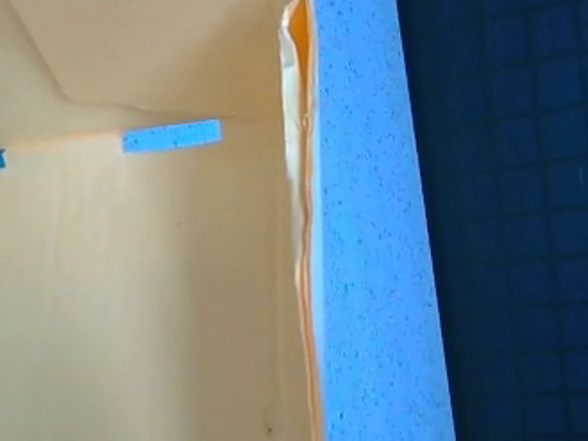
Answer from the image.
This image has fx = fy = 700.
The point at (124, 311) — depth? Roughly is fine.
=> 14 cm
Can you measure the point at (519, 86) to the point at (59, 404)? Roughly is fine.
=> 48 cm
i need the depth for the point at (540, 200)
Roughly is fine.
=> 54 cm
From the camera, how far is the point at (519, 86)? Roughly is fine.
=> 54 cm
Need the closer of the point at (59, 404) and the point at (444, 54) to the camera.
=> the point at (59, 404)
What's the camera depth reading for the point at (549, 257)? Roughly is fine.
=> 55 cm
